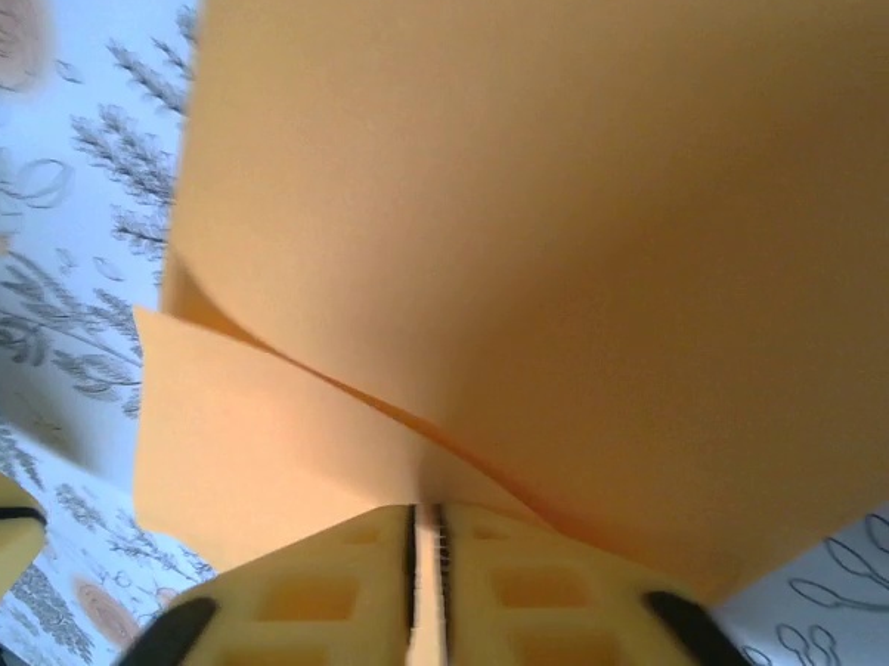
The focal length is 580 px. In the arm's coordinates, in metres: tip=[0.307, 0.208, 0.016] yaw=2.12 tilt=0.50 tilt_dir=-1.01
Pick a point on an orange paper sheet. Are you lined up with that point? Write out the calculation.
Orange paper sheet: pixel (542, 219)
Where the gripper would land: (442, 508)
Error right in the picture ≈ 0.013 m
Error up in the picture ≈ 0.053 m
Picture right, in the arm's axes = (cos(yaw), sin(yaw)) = (cos(2.12), sin(2.12)) = (-0.522, 0.853)
Picture up, in the arm's axes = (-sin(yaw), cos(yaw)) = (-0.853, -0.522)
Move = error right × picture right + error up × picture up = 0.013 × (-0.522, 0.853) + 0.053 × (-0.853, -0.522) = (-0.052, -0.017) m
New position = tip + move = (0.307, 0.208) + (-0.052, -0.017) = (0.255, 0.191) m
Length of the move = √((-0.052)² + (-0.017)²) = 0.055 m
Lined up (within 0.02 m)? 0.055 ≥ 0.02, so no
